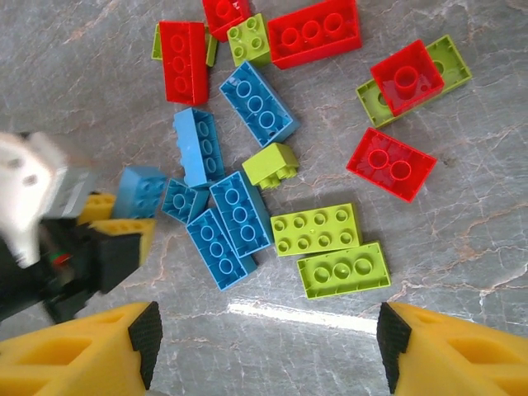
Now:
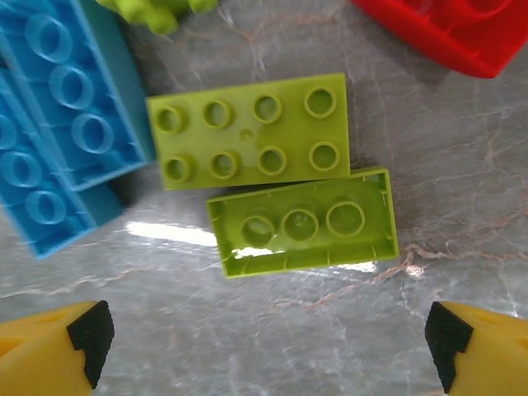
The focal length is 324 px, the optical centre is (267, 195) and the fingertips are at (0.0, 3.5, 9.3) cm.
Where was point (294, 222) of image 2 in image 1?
[338, 270]
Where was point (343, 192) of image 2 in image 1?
[360, 254]
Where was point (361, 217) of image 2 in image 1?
[370, 266]
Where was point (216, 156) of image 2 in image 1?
[299, 240]
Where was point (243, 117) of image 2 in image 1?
[310, 223]
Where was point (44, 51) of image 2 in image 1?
[228, 200]
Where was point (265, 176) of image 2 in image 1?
[321, 248]
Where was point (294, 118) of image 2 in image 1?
[331, 222]
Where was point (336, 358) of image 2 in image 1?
[373, 351]
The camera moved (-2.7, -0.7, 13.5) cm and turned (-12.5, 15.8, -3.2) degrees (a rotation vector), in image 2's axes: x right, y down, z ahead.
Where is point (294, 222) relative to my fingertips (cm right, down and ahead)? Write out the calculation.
In image 1: (338, 270)
Lens distortion: small
With the camera's turn undone = (338, 270) rotated by (12.5, -15.8, 3.2) degrees = (244, 198)
Disparity in x = 244 - 294 = -50 px
Pixels from centre = 244 - 267 = -23 px
Depth = (focal length * move right - pixels from centre * move ahead) / disparity = (324 * (-2.7) - (-23) * 13.5) / (-50) = (-874.8 - (-310.5)) / (-50) = -564.3 / (-50) = 11.3 cm
Right of the camera = (x - centre x) * depth / focal length = (294 - 267) * 11.3 / 324 = 0.9 cm
Down from the camera = (y - centre y) * depth / focal length = (222 - 195) * 11.3 / 324 = 0.9 cm
Offset = (right, down, depth) - fingertips = (0.9, 0.9, 11.3) - (0.0, 3.5, 9.3) = (0.9, -2.6, 2.0) cm
If I closed now, would that point be between the fingertips? no
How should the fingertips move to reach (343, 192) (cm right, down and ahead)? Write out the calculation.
In image 1: (360, 254)
Lens distortion: small
With the camera's turn undone = (360, 254) rotated by (12.5, -15.8, 3.2) degrees = (266, 184)
Disparity in x = 266 - 343 = -77 px
Pixels from centre = 266 - 267 = -1 px
Depth = (focal length * move right - pixels from centre * move ahead) / disparity = (324 * (-2.7) - (-1) * 13.5) / (-77) = (-874.8 - (-13.5)) / (-77) = -861.3 / (-77) = 11.2 cm
Right of the camera = (x - centre x) * depth / focal length = (343 - 267) * 11.2 / 324 = 2.6 cm
Down from the camera = (y - centre y) * depth / focal length = (192 - 195) * 11.2 / 324 = -0.1 cm
Offset = (right, down, depth) - fingertips = (2.6, -0.1, 11.2) - (0.0, 3.5, 9.3) = (2.6, -3.6, 1.9) cm
If I closed now, would that point be between the fingertips? no
